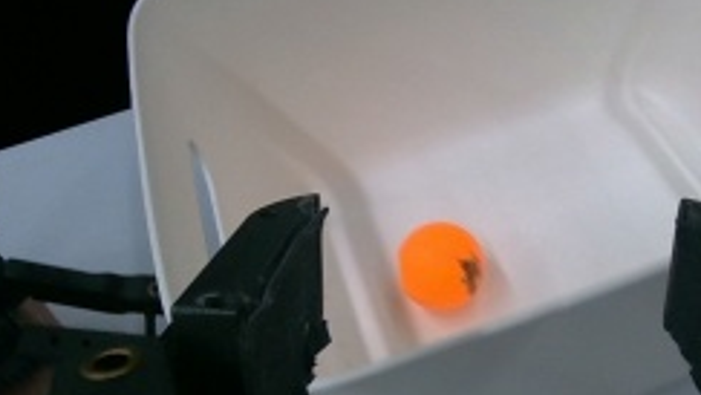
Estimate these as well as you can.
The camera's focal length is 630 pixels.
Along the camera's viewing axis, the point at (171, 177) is 0.200 m out.
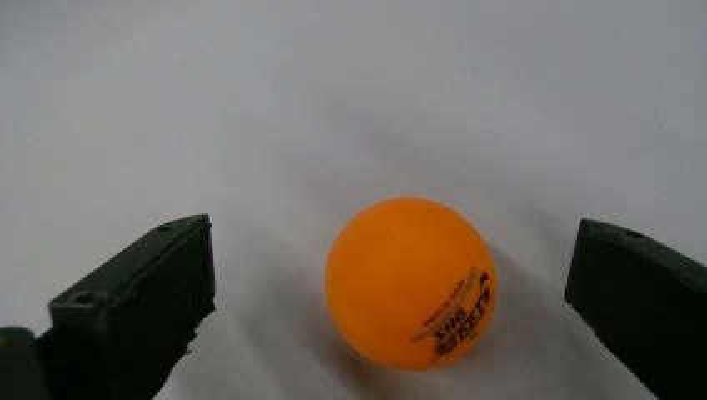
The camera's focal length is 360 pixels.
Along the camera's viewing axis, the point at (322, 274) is 0.108 m out.
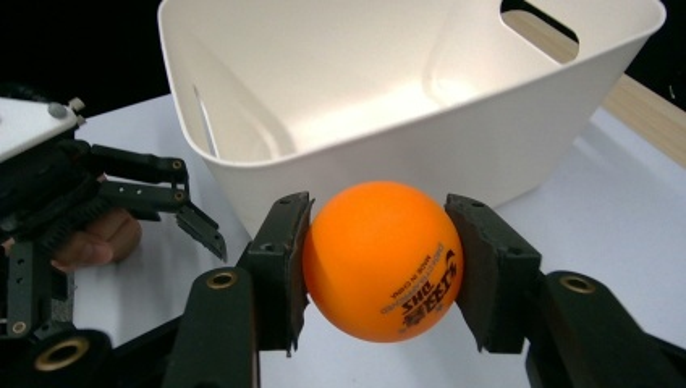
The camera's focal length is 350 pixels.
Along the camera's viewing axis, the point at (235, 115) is 0.306 m out.
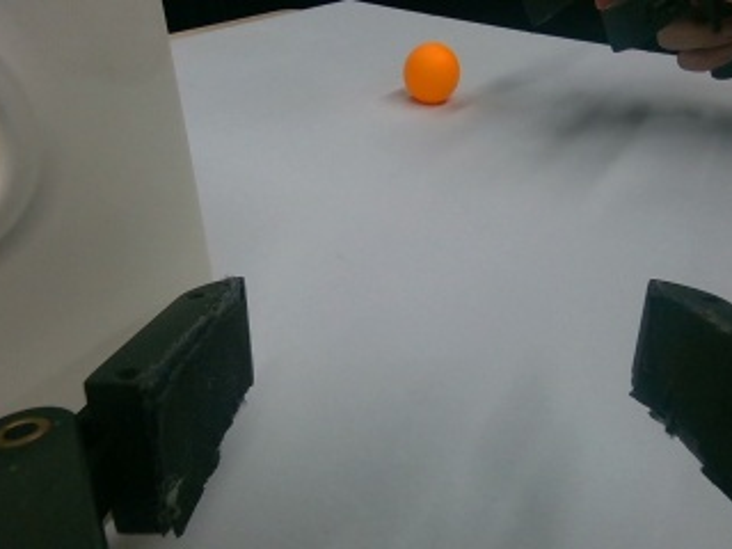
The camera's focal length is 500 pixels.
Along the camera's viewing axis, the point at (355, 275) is 0.206 m out.
